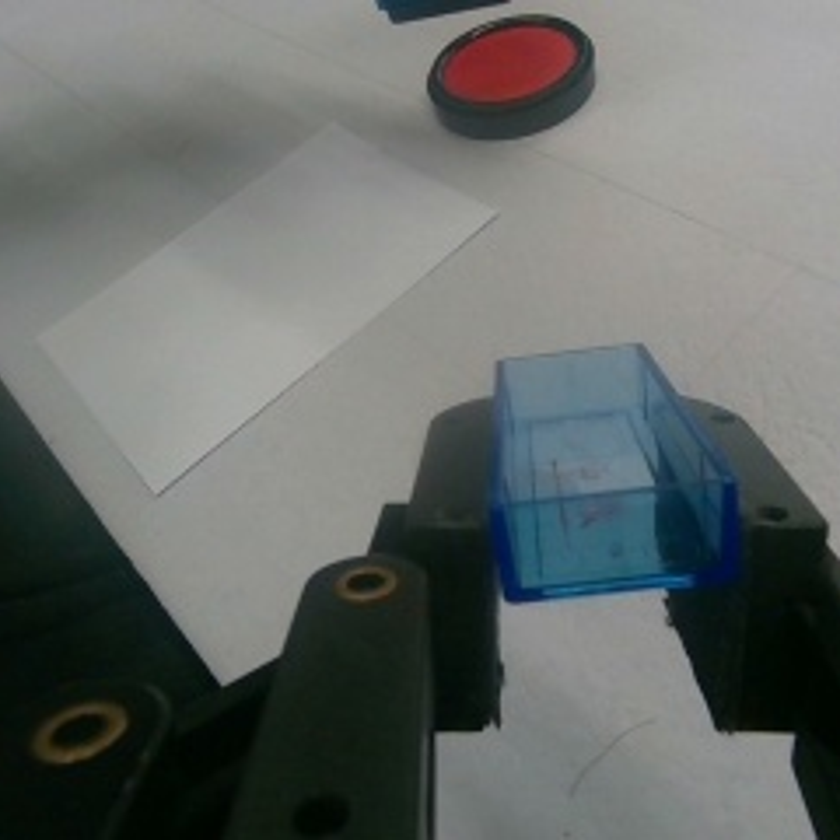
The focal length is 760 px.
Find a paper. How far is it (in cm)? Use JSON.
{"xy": [201, 334], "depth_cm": 27.0}
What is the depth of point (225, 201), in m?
0.312
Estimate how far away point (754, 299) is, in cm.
22.9
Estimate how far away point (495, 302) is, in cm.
25.0
